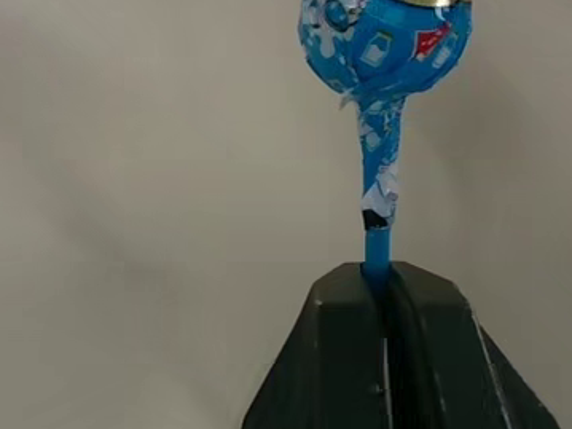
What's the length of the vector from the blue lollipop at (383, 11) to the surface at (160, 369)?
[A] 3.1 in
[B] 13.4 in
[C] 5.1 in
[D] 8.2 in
[A] 3.1 in
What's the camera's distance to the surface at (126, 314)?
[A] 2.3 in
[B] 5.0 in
[B] 5.0 in
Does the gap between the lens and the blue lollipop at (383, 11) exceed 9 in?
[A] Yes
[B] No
[B] No
